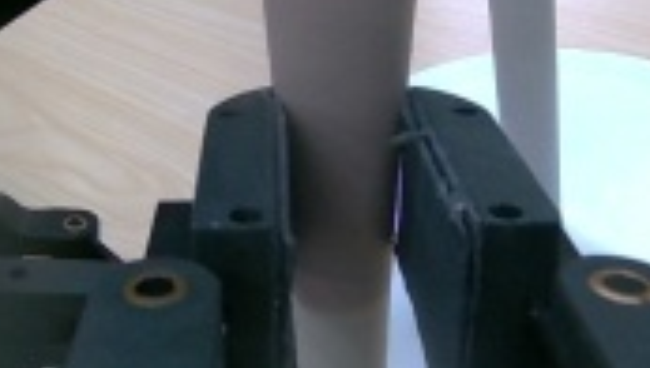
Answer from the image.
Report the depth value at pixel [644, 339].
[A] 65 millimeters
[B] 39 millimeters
A
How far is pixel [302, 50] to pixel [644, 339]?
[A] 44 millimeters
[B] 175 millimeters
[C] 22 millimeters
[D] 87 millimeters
A
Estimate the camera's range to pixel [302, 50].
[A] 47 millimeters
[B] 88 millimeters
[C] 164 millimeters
B
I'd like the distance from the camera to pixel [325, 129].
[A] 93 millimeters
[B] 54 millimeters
A
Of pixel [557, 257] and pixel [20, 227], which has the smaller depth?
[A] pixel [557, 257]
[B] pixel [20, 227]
A
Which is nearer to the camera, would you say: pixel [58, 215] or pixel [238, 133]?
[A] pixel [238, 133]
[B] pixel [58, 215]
A
